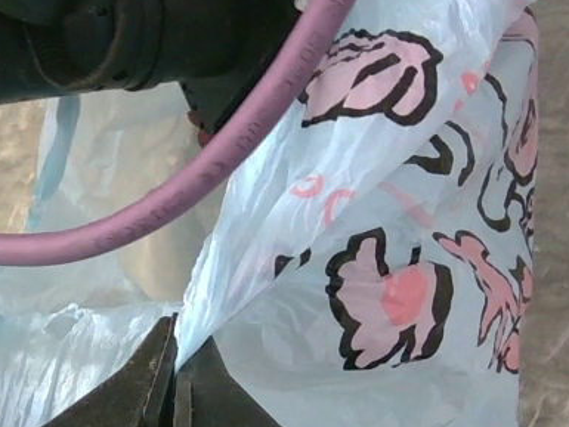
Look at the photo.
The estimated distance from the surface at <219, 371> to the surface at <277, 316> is 4.9 cm.
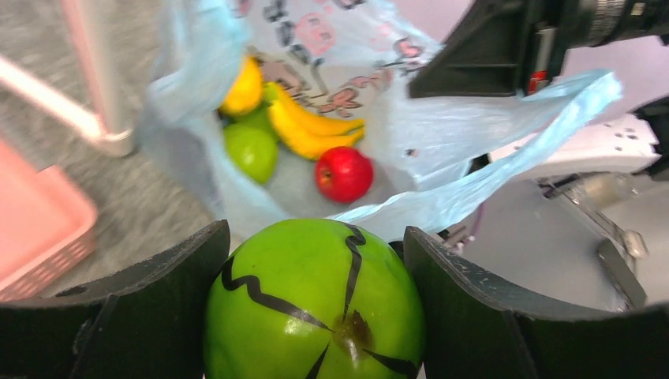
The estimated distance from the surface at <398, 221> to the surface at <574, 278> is 54.4 cm.
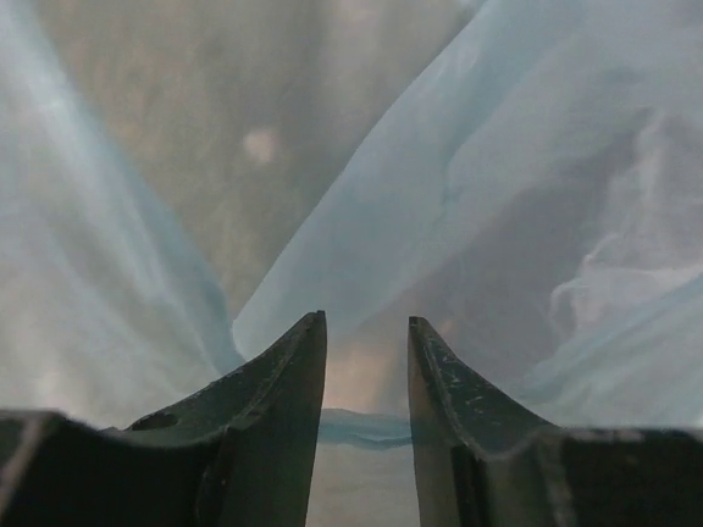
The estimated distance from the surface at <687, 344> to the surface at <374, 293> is 13.6 cm.
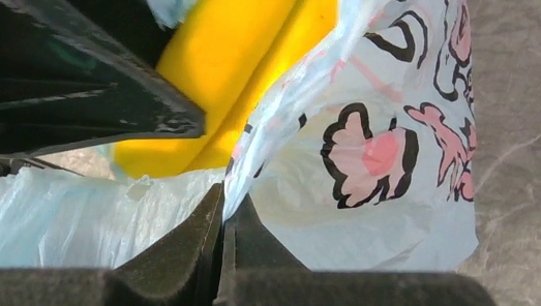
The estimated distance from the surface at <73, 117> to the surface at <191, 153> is 5.0 cm.
